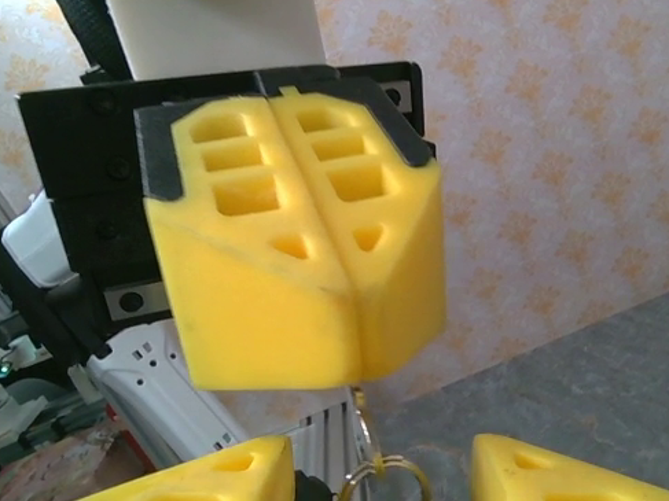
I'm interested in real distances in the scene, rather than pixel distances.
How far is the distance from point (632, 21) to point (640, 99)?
10.1 cm

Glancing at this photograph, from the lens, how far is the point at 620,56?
67.2cm

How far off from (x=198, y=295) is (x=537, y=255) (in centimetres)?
74.4

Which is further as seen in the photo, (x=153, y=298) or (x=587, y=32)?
(x=587, y=32)

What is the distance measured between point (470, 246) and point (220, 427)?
1.427 ft

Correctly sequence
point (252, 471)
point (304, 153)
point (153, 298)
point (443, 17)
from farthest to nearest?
1. point (443, 17)
2. point (153, 298)
3. point (304, 153)
4. point (252, 471)

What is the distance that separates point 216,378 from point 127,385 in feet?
1.34

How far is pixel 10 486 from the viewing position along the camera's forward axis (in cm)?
89.0

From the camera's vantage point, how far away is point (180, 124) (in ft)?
0.35

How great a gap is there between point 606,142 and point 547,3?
0.658 feet

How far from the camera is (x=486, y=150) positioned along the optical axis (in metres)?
0.71

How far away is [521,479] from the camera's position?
71 mm

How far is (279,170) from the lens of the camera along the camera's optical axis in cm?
9.3

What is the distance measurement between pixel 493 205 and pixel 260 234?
69.6 cm

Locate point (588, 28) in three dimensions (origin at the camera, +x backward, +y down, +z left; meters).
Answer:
(-0.661, -0.285, -0.325)

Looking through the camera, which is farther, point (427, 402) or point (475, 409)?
point (427, 402)

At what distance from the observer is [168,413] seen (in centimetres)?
46.1

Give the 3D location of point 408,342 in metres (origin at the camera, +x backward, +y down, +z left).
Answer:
(-0.084, 0.015, -0.012)

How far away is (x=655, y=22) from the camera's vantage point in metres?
0.66

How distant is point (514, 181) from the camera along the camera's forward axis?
723 millimetres

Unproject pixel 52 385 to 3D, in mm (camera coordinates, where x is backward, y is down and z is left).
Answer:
(-1290, 312, 649)

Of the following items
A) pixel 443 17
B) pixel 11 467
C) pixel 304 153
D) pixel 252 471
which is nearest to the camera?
pixel 252 471

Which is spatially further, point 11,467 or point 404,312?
point 11,467
